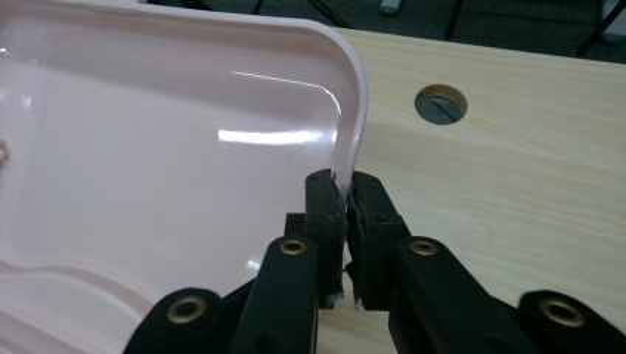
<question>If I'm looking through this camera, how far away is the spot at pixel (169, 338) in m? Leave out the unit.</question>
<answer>0.050</answer>
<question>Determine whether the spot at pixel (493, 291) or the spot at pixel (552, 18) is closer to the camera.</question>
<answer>spot at pixel (493, 291)</answer>
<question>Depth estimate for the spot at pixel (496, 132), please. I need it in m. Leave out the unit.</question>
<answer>0.294</answer>
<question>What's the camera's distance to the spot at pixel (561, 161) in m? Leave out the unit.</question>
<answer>0.275</answer>
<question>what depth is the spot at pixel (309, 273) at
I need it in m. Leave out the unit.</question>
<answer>0.062</answer>
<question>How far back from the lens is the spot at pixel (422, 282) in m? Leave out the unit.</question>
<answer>0.060</answer>
